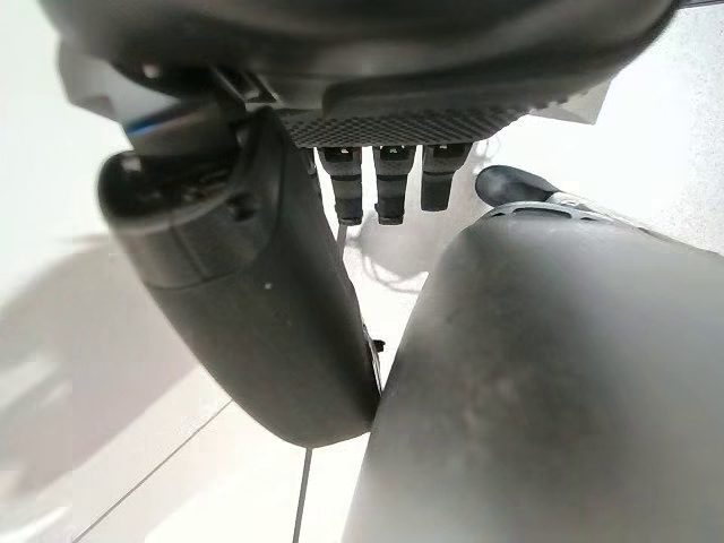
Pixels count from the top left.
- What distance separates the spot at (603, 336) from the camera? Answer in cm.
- 7 centimetres
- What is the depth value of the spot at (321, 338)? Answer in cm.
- 7 centimetres
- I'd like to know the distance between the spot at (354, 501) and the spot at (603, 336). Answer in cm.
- 6 centimetres
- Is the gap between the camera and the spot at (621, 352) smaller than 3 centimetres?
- nope
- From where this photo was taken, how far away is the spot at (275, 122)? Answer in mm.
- 53 millimetres
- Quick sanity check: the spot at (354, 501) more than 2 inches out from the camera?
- yep
